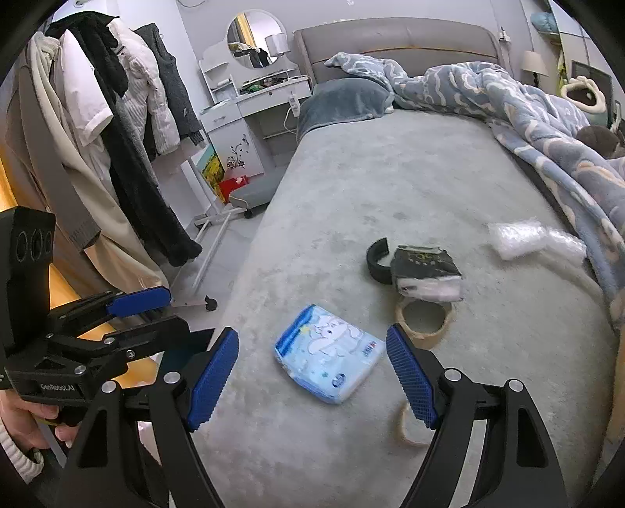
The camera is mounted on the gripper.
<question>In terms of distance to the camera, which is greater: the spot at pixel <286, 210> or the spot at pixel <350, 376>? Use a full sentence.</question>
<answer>Checking the spot at pixel <286, 210> against the spot at pixel <350, 376>, the farther from the camera turns out to be the spot at pixel <286, 210>.</answer>
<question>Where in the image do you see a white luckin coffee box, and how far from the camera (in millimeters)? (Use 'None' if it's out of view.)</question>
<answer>None</answer>
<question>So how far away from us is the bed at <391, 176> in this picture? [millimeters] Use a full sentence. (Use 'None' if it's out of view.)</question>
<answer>The distance from the camera to the bed at <391, 176> comes out to 374 mm.</answer>
